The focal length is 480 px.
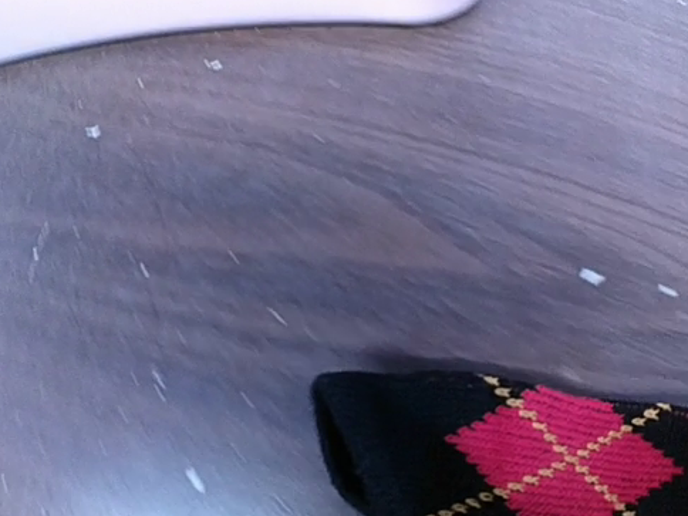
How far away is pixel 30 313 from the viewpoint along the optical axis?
131 millimetres

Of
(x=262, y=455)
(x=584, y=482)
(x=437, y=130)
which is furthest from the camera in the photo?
(x=437, y=130)

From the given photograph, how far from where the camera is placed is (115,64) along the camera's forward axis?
16.1 centimetres

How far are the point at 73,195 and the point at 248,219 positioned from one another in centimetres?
6.7

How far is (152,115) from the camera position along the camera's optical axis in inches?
5.79

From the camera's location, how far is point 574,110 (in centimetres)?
12.5

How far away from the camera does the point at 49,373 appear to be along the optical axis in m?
0.123

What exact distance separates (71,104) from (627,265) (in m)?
0.192

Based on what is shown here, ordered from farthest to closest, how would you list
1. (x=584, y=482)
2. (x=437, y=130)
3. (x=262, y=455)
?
(x=437, y=130)
(x=262, y=455)
(x=584, y=482)

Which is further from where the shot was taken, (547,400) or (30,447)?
(30,447)

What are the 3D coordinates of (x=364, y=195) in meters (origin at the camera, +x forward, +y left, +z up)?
(0.125, -0.005, 0.016)

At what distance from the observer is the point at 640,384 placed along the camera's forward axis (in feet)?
0.319

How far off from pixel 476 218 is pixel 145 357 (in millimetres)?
93

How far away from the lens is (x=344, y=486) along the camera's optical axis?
0.321 ft

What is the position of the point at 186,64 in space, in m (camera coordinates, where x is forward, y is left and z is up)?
(0.153, 0.055, 0.067)

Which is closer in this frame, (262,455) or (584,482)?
(584,482)

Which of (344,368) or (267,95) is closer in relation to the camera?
(344,368)

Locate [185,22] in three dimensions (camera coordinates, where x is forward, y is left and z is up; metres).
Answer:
(0.148, 0.056, 0.081)

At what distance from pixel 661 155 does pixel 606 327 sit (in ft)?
0.185

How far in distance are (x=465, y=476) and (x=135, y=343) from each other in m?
0.090

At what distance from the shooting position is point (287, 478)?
0.340 ft

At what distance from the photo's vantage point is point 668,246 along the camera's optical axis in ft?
0.351
